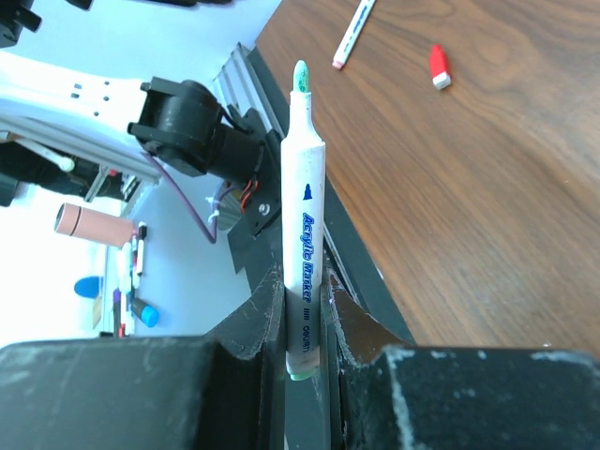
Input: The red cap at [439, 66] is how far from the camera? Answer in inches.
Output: 12
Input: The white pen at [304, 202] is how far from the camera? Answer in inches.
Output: 4
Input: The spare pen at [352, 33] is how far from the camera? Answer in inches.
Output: 16
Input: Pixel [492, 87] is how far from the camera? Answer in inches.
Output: 11
